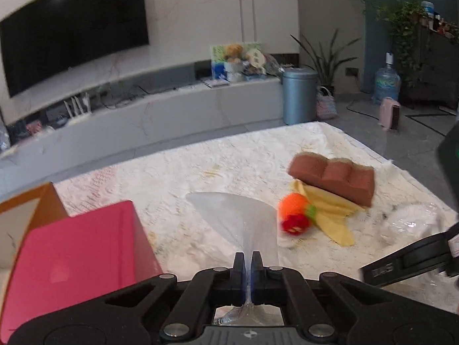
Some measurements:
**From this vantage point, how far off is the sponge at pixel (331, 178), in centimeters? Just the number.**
27.6

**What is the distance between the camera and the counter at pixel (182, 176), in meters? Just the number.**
0.412

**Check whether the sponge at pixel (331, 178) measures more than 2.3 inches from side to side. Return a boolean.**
false

